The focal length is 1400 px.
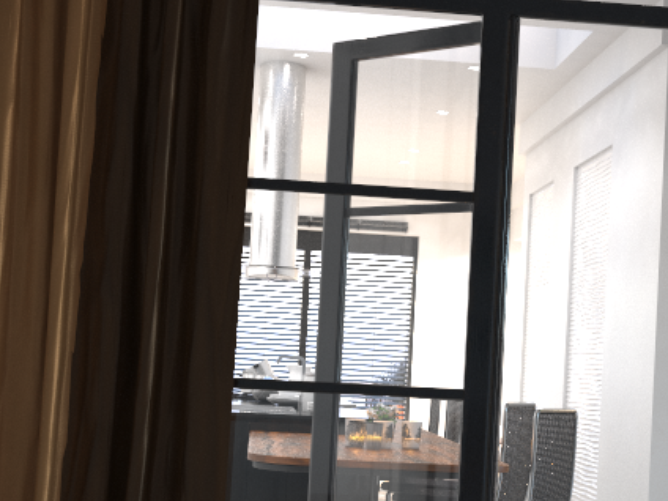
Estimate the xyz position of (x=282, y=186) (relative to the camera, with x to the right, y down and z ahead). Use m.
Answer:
(-0.13, -0.16, 3.60)

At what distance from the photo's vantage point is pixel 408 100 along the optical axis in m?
3.65

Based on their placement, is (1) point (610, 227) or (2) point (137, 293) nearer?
(2) point (137, 293)

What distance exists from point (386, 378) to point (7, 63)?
1.21m

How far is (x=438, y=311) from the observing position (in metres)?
3.61

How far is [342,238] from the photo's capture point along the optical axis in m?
3.61

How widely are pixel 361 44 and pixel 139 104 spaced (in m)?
0.66

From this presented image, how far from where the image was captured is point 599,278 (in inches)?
370

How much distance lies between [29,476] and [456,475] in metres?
1.08

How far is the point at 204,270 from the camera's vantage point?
320 cm

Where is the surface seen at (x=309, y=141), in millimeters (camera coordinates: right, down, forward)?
(-62, -282, 3626)

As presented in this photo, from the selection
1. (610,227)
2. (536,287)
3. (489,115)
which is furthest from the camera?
(536,287)

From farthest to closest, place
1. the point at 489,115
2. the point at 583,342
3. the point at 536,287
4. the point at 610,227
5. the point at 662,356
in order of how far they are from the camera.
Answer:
the point at 536,287 > the point at 583,342 > the point at 610,227 > the point at 662,356 > the point at 489,115

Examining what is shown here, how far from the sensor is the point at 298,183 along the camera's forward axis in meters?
3.61

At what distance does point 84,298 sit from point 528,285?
8904mm

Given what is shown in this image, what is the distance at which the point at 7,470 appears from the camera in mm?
3214

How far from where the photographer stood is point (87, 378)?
10.6 feet

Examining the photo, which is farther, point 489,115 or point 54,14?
point 489,115

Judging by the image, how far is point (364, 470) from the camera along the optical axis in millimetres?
3566

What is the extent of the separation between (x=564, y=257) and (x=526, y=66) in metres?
1.47

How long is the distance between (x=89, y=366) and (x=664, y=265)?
5.27 metres

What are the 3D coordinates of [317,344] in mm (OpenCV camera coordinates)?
(-42, 241, 3584)

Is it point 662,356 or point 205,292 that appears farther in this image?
point 662,356
